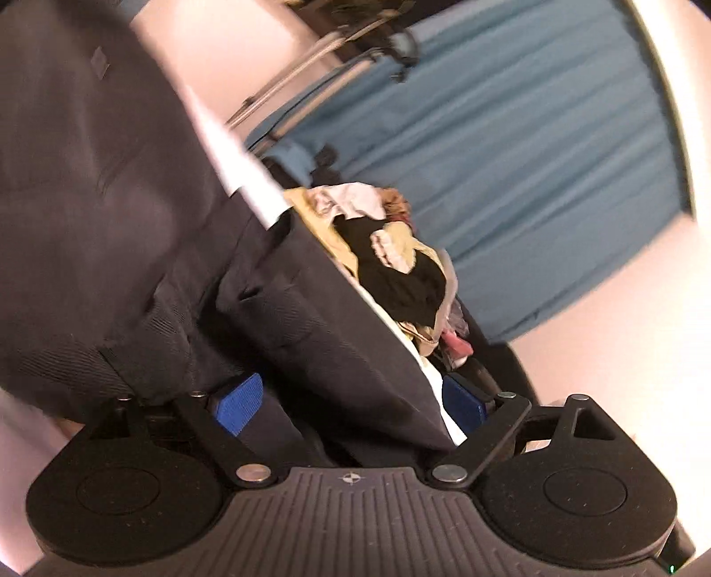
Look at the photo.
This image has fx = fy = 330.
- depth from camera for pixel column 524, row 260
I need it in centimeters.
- Its depth is about 155.0 cm.
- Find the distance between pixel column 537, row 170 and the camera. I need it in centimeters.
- That's 127.7 cm.
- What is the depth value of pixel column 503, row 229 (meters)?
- Pixel column 503, row 229 sits about 1.449 m away.
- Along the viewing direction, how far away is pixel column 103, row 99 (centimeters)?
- I'd estimate 15.2 cm.
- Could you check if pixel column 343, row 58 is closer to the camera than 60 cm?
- nope
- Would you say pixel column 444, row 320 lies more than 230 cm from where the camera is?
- nope
